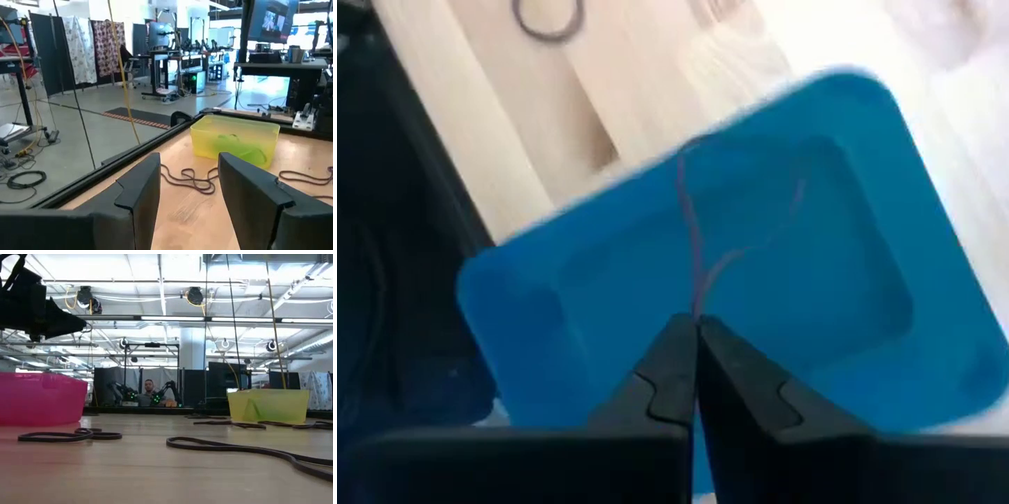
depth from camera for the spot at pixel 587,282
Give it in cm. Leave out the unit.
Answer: 24.9
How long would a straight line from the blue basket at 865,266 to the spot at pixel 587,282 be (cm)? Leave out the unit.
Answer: 14.2
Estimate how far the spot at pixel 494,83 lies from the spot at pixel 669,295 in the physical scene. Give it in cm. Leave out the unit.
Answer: 15.3
